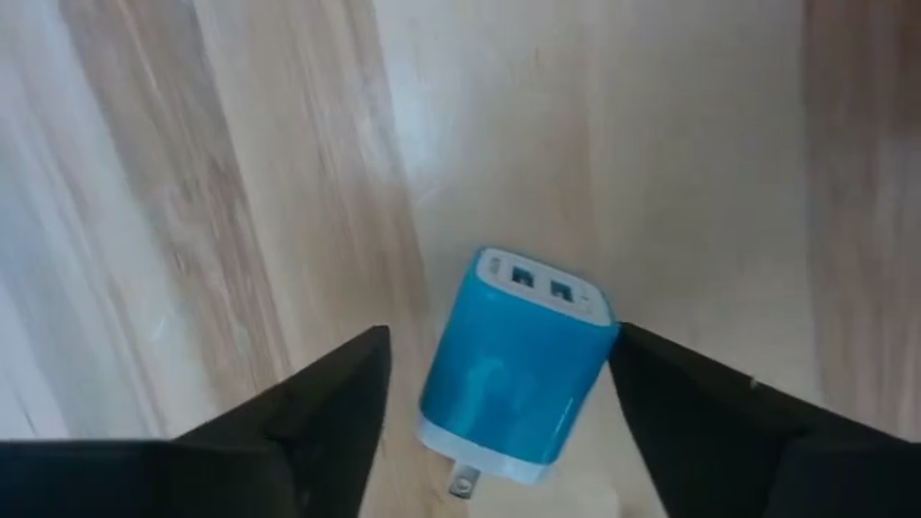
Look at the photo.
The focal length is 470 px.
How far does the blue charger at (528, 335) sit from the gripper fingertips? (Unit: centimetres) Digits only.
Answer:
2.2
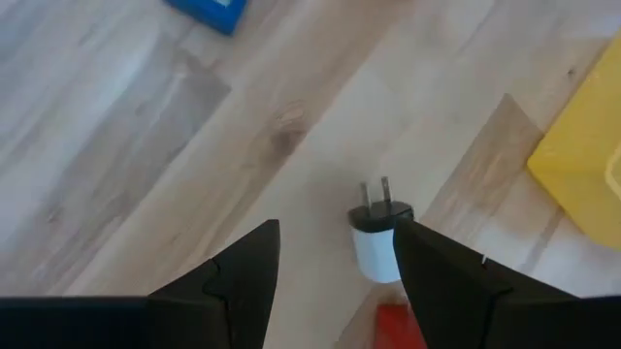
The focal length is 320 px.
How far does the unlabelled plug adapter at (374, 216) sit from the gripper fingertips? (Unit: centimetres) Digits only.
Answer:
5.6
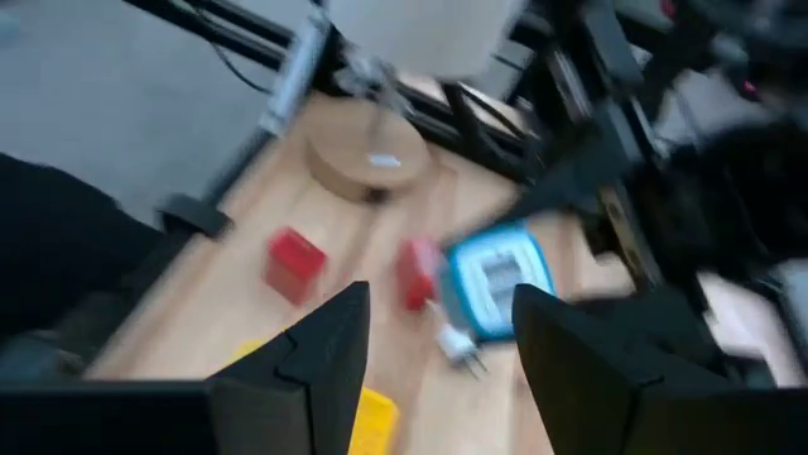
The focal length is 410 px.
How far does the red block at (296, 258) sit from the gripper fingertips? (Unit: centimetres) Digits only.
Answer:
23.9
